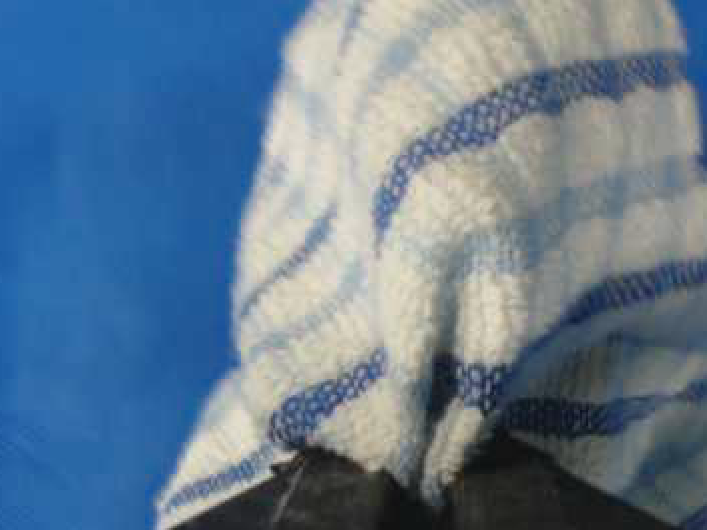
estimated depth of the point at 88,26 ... 28.8 centimetres
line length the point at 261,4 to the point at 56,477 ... 11.0 centimetres
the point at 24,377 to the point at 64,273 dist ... 2.3 centimetres
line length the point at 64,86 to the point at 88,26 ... 1.4 centimetres
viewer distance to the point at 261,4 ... 28.7 centimetres
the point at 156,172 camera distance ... 27.9 centimetres
